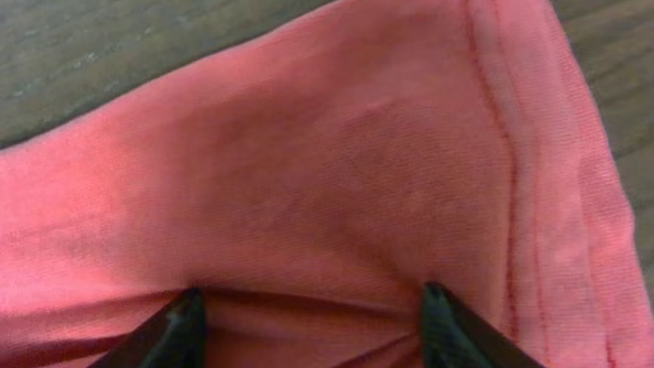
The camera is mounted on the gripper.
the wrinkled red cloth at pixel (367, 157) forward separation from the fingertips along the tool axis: 0.020 m.
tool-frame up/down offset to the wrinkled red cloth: Up: 0.032 m.
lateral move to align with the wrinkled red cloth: Right: 0.014 m.
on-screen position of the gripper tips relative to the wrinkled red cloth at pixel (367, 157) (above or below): Below.
